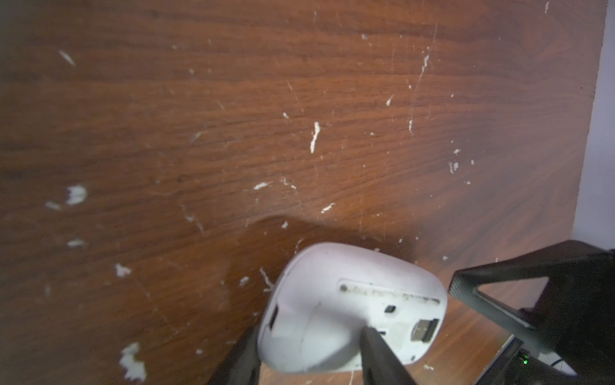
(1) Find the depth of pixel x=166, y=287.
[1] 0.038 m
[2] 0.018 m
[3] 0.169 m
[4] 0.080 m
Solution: 4
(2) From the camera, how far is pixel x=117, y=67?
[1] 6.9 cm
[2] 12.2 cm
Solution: 1
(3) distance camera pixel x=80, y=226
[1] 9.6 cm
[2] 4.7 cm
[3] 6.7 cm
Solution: 3
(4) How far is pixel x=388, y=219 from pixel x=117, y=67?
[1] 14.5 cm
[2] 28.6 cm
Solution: 1
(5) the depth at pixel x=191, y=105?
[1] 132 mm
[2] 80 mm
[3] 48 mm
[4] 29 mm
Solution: 2
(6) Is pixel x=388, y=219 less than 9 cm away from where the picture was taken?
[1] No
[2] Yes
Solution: 1
